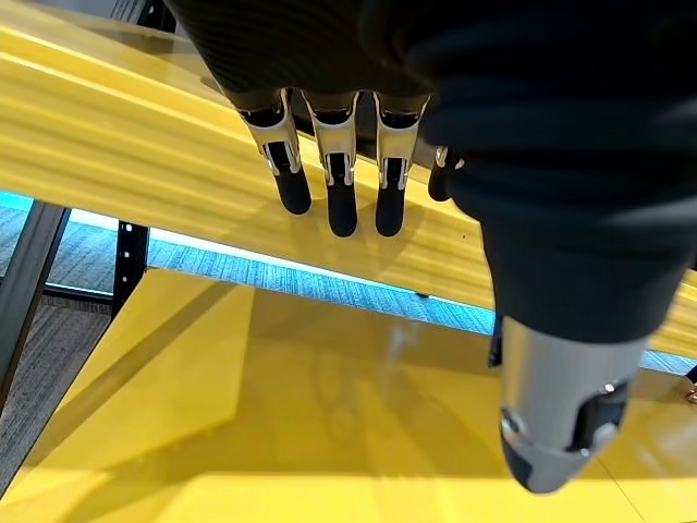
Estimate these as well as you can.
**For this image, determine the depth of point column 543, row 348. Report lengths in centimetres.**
It's 6.1 cm away.

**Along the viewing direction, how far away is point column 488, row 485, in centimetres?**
Depth: 43.8 cm.

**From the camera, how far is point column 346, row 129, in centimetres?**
The camera is 11.3 cm from point column 346, row 129.

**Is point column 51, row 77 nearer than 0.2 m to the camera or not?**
yep

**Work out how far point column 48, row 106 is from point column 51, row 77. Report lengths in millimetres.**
Somewhere around 8 mm.

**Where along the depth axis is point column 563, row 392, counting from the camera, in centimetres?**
About 6.2 cm from the camera.

